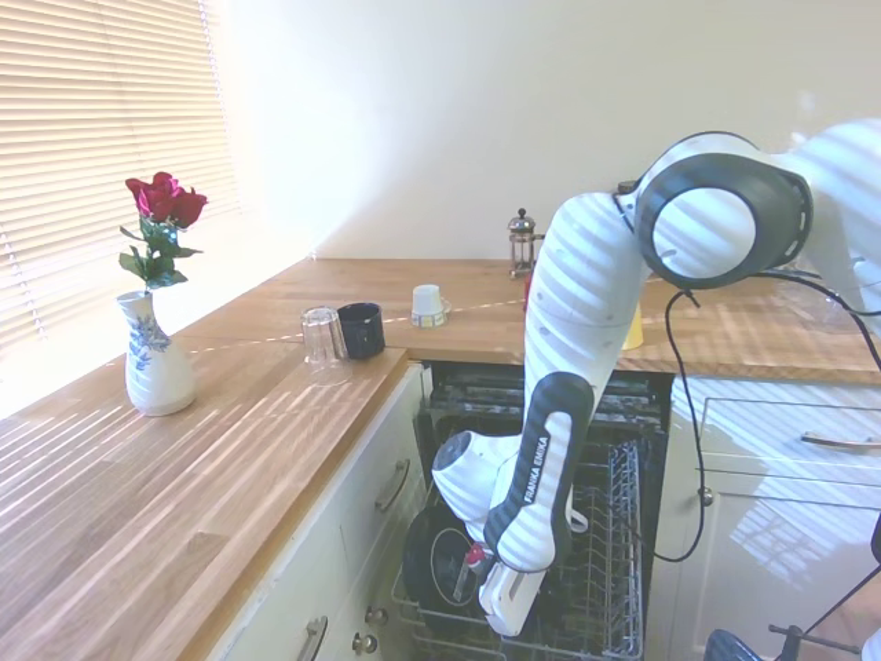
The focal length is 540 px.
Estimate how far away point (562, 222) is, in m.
0.574
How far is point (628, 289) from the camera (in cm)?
56.0
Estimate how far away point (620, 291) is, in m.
0.557
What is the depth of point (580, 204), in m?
0.557
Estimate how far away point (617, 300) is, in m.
0.561
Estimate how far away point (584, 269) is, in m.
0.552
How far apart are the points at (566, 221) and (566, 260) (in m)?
0.042
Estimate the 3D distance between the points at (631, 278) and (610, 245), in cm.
4.4
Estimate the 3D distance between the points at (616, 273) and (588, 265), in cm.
2.9
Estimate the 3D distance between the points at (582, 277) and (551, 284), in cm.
3.9
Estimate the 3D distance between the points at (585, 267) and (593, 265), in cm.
0.9
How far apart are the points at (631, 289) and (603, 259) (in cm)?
4.9
